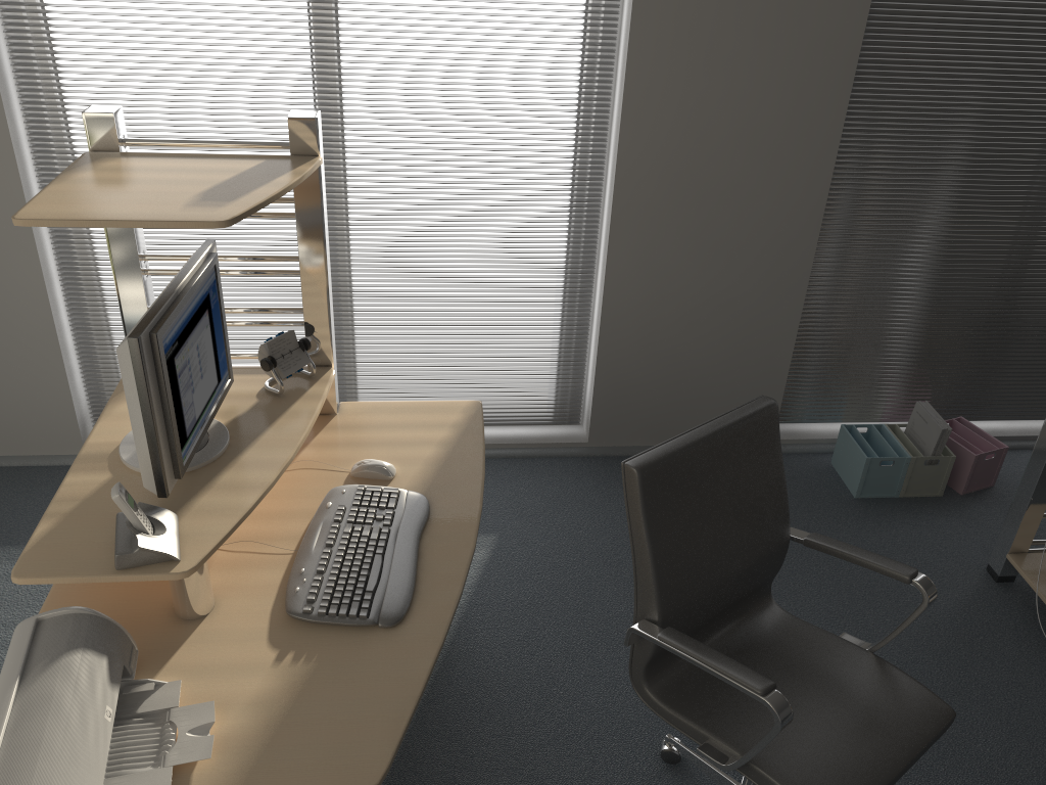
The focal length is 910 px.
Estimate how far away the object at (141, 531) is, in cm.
179.4
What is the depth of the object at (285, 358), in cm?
237.9
